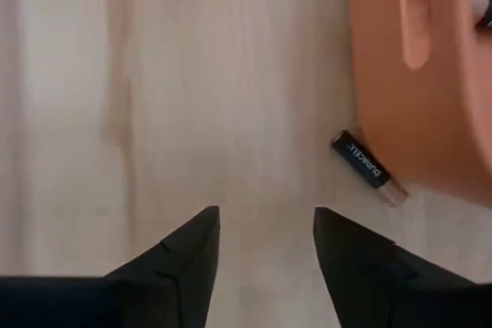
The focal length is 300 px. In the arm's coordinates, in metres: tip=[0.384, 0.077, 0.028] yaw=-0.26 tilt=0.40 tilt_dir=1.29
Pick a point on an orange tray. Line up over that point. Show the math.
Orange tray: at (471, 128)
Where the gripper would land: (262, 208)
Error right in the picture ≈ 0.047 m
Error up in the picture ≈ 0.026 m
Picture right, in the arm's axes = (cos(yaw), sin(yaw)) = (cos(-0.26), sin(-0.26)) = (0.966, -0.257)
Picture up, in the arm's axes = (-sin(yaw), cos(yaw)) = (0.257, 0.966)
Move = error right × picture right + error up × picture up = 0.047 × (0.966, -0.257) + 0.026 × (0.257, 0.966) = (0.052, 0.013) m
Target = tip + move = (0.384, 0.077) + (0.052, 0.013) = (0.436, 0.090) m
Length of the move = √(0.052² + 0.013²) = 0.054 m
Lined up to begin with (within 0.02 m)? 0.054 ≥ 0.02, so no
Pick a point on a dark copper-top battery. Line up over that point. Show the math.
Dark copper-top battery: at (350, 148)
Where the gripper would land: (262, 208)
Error right in the picture ≈ 0.039 m
Error up in the picture ≈ 0.027 m
Picture right, in the arm's axes = (cos(yaw), sin(yaw)) = (cos(-0.26), sin(-0.26)) = (0.966, -0.257)
Picture up, in the arm's axes = (-sin(yaw), cos(yaw)) = (0.257, 0.966)
Move = error right × picture right + error up × picture up = 0.039 × (0.966, -0.257) + 0.027 × (0.257, 0.966) = (0.045, 0.016) m
Target = tip + move = (0.384, 0.077) + (0.045, 0.016) = (0.429, 0.093) m
Length of the move = √(0.045² + 0.016²) = 0.048 m
Lined up to begin with (within 0.02 m)? 0.048 ≥ 0.02, so no
